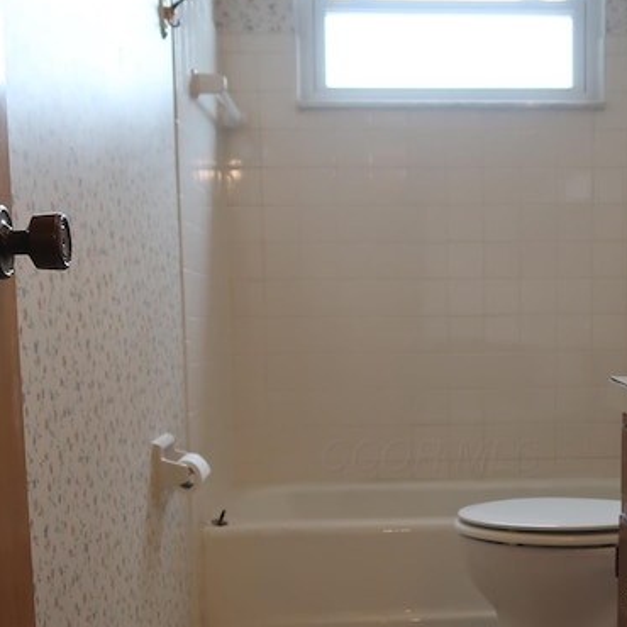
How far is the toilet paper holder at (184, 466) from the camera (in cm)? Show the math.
Edge pixels: (152, 466), (210, 466)
Physical size ≈ 12.6 cm
Apparent size = 210 - 152 = 58 px
Focal length ≈ 1060 px
Distance = focal length * physical size / apparent size = 1060 * 12.6 / 58 = 230.3 cm
